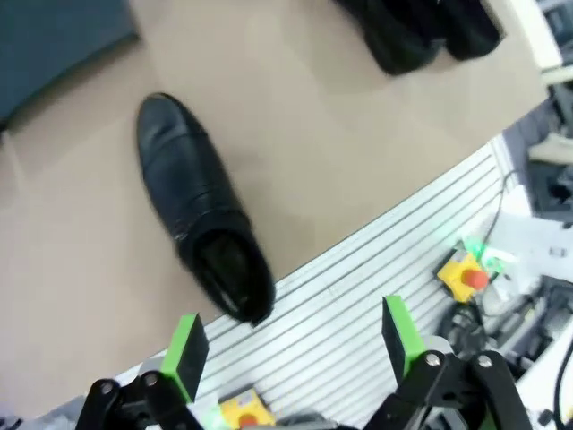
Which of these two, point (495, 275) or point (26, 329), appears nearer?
point (26, 329)

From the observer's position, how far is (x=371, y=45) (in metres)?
0.387

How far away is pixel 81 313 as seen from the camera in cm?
35.0

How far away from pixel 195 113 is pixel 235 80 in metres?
0.063

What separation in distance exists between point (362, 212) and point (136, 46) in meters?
0.364

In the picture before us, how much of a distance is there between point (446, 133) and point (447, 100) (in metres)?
0.054

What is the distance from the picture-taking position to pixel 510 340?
664 mm

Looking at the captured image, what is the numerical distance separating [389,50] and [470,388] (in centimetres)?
39.4

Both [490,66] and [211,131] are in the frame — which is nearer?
[211,131]

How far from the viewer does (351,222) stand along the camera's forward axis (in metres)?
0.417

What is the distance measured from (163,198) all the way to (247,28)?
23.9 centimetres

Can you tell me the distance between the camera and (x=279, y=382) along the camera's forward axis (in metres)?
0.570

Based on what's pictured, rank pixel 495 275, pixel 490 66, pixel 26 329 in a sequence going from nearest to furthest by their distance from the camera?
pixel 26 329 → pixel 490 66 → pixel 495 275

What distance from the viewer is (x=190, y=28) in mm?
345

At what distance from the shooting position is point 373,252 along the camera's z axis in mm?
580

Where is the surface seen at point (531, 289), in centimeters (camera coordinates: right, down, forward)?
(65.3, 18.3, 68.6)

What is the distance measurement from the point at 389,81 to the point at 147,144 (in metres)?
0.328

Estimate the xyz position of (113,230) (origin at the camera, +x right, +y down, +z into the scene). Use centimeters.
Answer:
(-21.0, 1.1, 35.1)

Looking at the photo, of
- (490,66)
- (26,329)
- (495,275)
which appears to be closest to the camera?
(26,329)

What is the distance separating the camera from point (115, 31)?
270 mm

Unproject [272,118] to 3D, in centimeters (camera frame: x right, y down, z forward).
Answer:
(-1.9, -12.5, 38.1)

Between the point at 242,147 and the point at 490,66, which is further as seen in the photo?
the point at 490,66

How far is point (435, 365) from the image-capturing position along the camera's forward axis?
9.1cm
